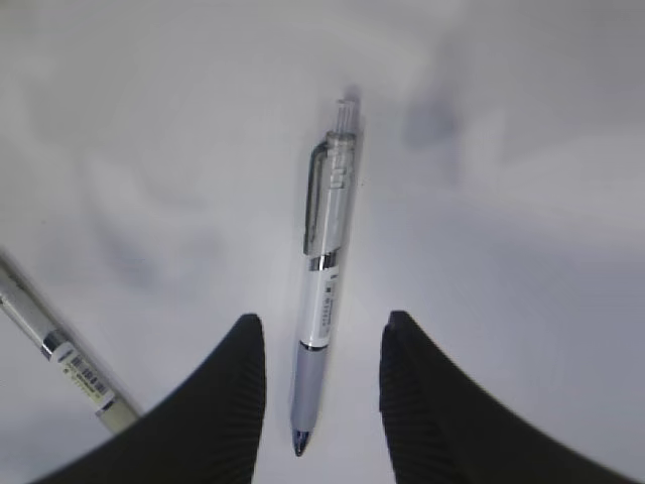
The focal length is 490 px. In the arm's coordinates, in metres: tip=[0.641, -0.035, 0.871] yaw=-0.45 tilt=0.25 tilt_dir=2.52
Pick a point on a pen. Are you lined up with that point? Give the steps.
Pen: pixel (333, 156)
Going straight down, the gripper lands at: (363, 220)
Gap right in the picture ≈ -0.012 m
Gap up in the picture ≈ 0.024 m
Picture right, in the arm's axes = (cos(yaw), sin(yaw)) = (cos(-0.45), sin(-0.45)) = (0.900, -0.435)
Picture up, in the arm's axes = (-sin(yaw), cos(yaw)) = (0.435, 0.900)
Move = gap right × picture right + gap up × picture up = -0.012 × (0.900, -0.435) + 0.024 × (0.435, 0.900) = (0.000, 0.027) m
Goal = tip + move = (0.641, -0.035) + (0.000, 0.027) = (0.641, -0.008) m
Distance to move = √(0.000² + 0.027²) = 0.027 m
Lined up (within 0.02 m)? 0.027 ≥ 0.02, so no
